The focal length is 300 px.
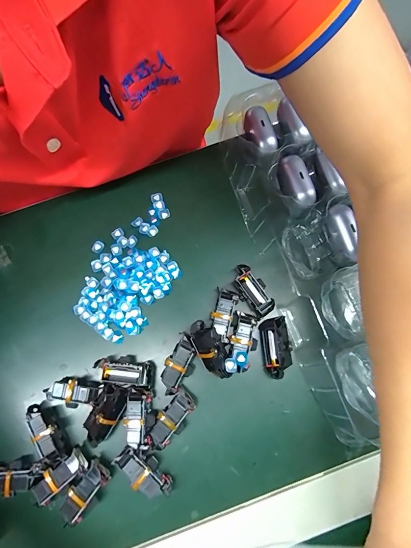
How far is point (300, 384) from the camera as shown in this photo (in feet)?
0.931

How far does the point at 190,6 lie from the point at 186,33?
0.62 inches

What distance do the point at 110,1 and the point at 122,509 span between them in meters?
0.375

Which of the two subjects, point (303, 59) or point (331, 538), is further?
point (331, 538)

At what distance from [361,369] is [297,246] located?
0.440ft

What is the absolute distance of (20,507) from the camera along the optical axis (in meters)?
0.269

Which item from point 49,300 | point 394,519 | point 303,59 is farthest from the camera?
point 49,300

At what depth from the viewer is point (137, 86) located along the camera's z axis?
0.699ft

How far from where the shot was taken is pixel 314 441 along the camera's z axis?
27.1 cm

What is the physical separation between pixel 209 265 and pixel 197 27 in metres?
0.194

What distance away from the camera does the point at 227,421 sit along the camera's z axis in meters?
0.285

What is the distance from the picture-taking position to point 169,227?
12.64 inches

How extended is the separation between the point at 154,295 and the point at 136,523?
202mm

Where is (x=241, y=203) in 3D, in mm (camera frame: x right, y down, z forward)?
(40, -78, 327)

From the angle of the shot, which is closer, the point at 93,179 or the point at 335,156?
the point at 335,156

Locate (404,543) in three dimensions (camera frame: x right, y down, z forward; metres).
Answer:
(0.124, 0.168, 0.185)

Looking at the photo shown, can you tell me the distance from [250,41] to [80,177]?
197mm

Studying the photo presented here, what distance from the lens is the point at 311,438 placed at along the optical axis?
27.2 centimetres

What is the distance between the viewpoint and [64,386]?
0.272 m

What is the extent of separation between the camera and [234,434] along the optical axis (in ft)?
0.922

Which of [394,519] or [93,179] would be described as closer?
[394,519]

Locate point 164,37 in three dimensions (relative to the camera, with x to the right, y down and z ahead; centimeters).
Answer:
(-2.5, -14.5, 18.1)

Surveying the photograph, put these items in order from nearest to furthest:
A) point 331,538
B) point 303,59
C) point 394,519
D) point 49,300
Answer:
point 303,59 < point 394,519 < point 331,538 < point 49,300
